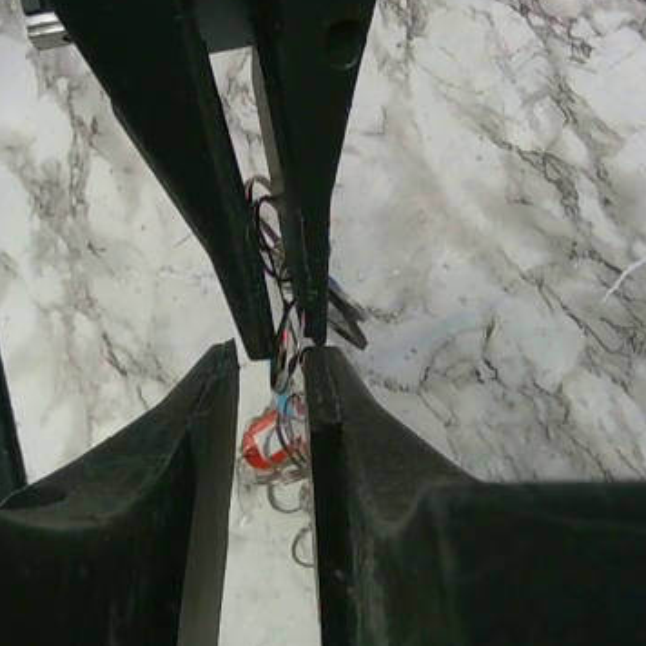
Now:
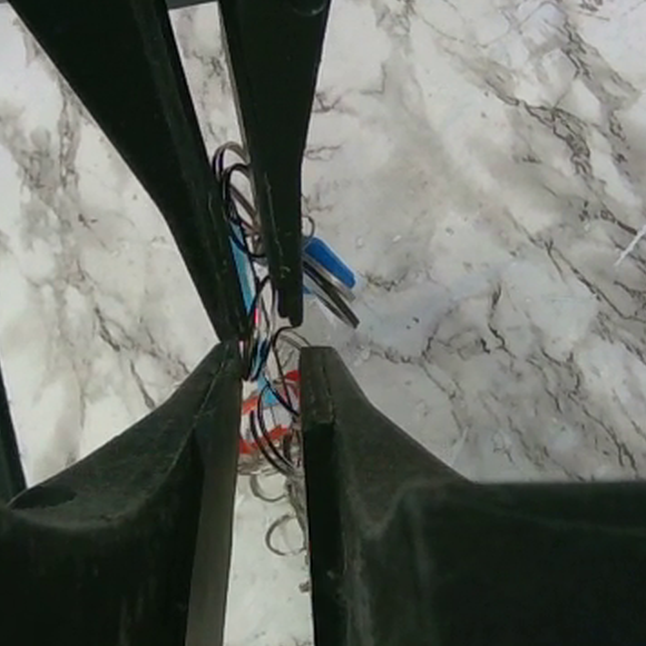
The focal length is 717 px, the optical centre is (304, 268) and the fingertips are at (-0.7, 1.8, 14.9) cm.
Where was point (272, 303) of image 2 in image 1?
[299, 324]
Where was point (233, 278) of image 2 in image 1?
[264, 300]
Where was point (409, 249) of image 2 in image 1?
[407, 283]
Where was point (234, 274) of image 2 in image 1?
[265, 297]
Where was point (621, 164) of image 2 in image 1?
[607, 207]
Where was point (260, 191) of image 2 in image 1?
[291, 221]
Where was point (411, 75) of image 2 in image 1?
[410, 118]
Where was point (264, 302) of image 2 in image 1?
[291, 322]
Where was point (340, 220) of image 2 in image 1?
[341, 254]
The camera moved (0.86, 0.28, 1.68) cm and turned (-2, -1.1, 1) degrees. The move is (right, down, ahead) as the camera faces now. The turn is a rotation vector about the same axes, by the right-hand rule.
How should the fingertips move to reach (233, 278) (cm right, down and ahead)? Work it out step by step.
Match in image 1: (264, 300)
Lens distortion: small
Corrected for the turn = (264, 300) rotated by (2, 1.1, -1) degrees = (278, 276)
Disparity in x = 278 − 233 = 45 px
Pixels from centre = 278 − 304 = -26 px
Depth = (focal length × move right − pixels from centre × move ahead) / disparity = (717 × 0.86 − (-26) × 1.68) / 45 = (616.62 − (-43.68)) / 45 = 660.3 / 45 = 14.7 cm
Right of the camera = (x − centre x) × depth / focal length = (233 − 304) × 14.7 / 717 = -1.5 cm
Down from the camera = (y − centre y) × depth / focal length = (278 − 268) × 14.7 / 717 = 0.2 cm
Offset = (right, down, depth) − fingertips = (-1.5, 0.2, 14.7) − (-0.7, 1.8, 14.9) = (-0.8, -1.6, -0.2) cm
Between the fingers? maybe
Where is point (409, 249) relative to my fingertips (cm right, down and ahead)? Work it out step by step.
Match in image 1: (407, 283)
Lens distortion: small, but there's too little parallax to triangulate reliably
Depth ≈ 31.8 cm
Right of the camera = (x − centre x) × depth / focal length = (409 − 304) × 31.8 / 717 = 4.7 cm
Down from the camera = (y − centre y) × depth / focal length = (249 − 268) × 31.8 / 717 = -0.8 cm
Offset = (right, down, depth) − fingertips = (4.7, -0.8, 31.8) − (-0.7, 1.8, 14.9) = (5.4, -2.6, 16.9) cm
Between the fingers? no
